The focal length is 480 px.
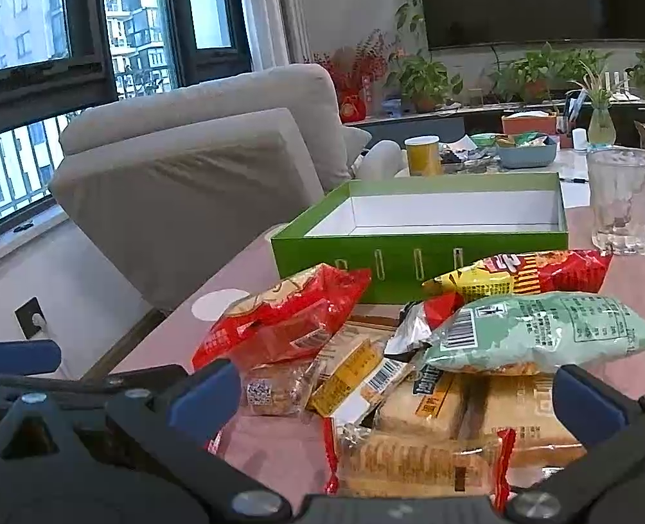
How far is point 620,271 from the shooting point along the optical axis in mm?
397

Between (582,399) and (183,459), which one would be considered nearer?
(183,459)

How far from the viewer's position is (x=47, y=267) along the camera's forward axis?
1.190m

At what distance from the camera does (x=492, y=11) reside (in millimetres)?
2284

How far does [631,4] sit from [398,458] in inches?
113.99

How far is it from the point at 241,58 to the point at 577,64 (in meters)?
1.852

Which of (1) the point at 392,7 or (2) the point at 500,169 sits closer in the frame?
(2) the point at 500,169

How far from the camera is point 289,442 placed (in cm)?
29.1

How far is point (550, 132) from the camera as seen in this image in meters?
1.289

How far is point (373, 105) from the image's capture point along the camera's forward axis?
266.7cm

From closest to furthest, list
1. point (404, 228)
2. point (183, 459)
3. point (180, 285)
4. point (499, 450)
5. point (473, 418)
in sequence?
1. point (183, 459)
2. point (499, 450)
3. point (473, 418)
4. point (404, 228)
5. point (180, 285)

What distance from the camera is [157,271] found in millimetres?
1039

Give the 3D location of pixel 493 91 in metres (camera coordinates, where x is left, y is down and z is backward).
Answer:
(-0.947, -0.972, -2.458)

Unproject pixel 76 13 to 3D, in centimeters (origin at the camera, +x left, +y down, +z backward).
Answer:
(89.3, -83.5, -133.9)

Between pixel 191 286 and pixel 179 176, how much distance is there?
1.155ft

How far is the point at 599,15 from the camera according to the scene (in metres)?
2.083

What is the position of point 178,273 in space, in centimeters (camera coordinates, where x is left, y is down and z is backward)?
(32.1, 2.7, -103.1)

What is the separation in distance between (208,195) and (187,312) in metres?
0.348

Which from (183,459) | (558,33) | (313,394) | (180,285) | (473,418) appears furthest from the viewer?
(558,33)

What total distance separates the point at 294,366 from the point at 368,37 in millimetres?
2615

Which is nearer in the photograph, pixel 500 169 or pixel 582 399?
pixel 582 399

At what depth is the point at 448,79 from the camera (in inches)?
97.24

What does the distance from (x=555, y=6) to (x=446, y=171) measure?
178.6 cm
